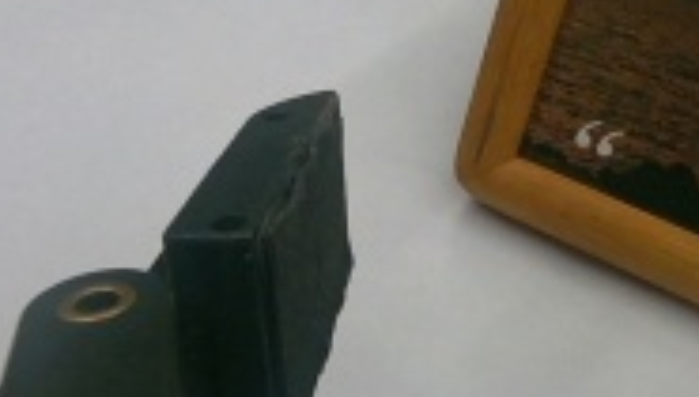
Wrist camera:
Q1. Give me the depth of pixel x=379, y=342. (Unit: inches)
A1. About 7.3 in.

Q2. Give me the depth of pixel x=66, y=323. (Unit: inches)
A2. About 3.0 in.

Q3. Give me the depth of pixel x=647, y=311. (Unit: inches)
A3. About 7.2 in.

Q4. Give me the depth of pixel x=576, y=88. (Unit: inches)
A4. About 7.1 in.

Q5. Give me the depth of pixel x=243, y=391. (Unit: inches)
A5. About 3.2 in.

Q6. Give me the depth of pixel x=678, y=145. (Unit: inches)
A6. About 6.8 in.

